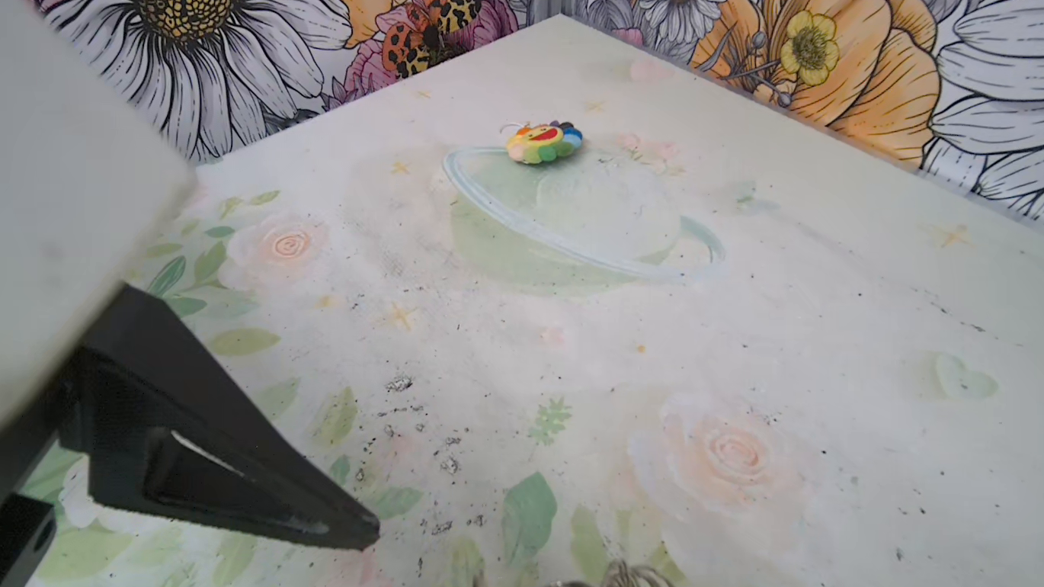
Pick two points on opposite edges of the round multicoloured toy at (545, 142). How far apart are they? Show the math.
Actual size ≈ 7.2 cm
Edges: (507, 149), (582, 136)
Size in pixels = √((582 − 507)² + (149 − 136)²) = 76 px
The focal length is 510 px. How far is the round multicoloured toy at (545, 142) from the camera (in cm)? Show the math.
Depth = focal length × actual size / size in pixels = 510 × 7.2 / 76 = 48.3 cm
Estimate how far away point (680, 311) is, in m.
0.374
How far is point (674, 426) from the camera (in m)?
0.320
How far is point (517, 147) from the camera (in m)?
0.489
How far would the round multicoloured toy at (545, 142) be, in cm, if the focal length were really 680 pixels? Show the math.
Depth = focal length × actual size / size in pixels = 680 × 7.2 / 76 = 64.4 cm
